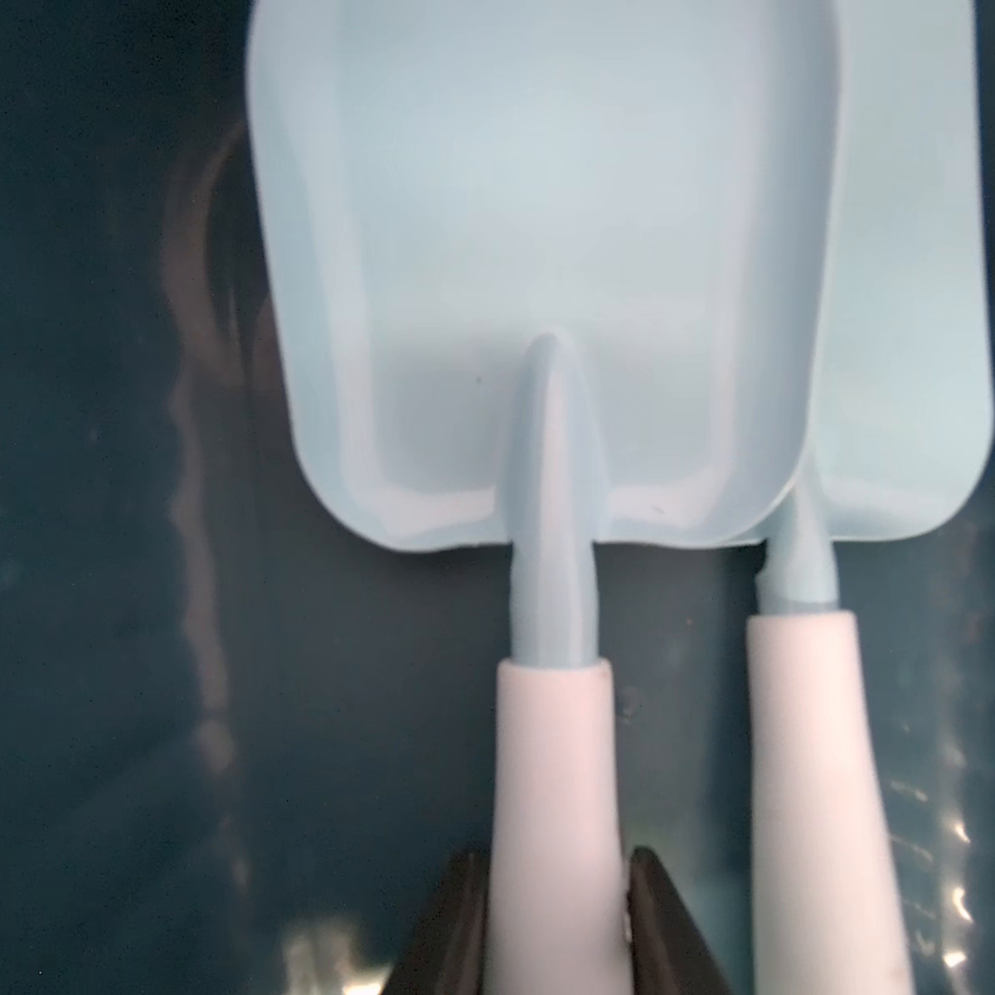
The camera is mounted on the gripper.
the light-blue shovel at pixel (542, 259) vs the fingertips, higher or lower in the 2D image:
higher
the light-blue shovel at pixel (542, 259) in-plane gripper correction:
0.1 cm to the left; 8.3 cm up
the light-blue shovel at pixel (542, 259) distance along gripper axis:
2.7 cm
